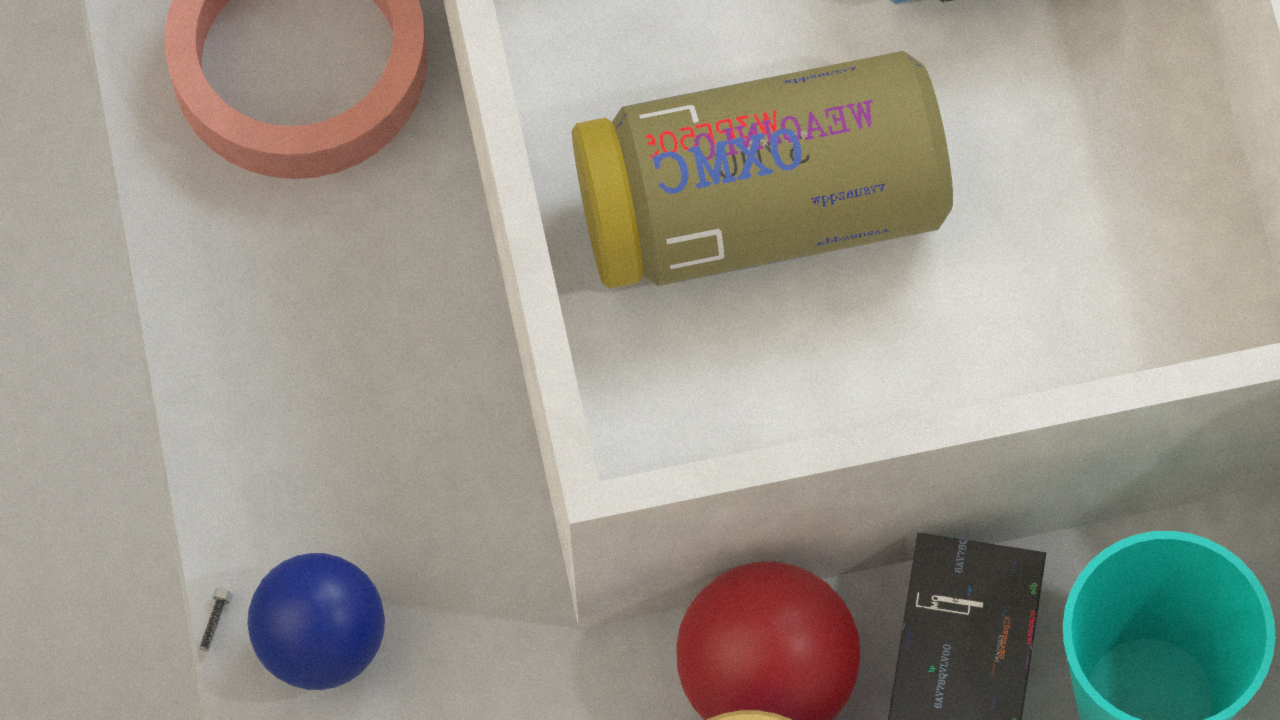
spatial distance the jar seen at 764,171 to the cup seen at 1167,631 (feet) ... 0.7
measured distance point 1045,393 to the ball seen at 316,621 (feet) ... 0.9
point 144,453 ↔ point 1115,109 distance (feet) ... 2.5
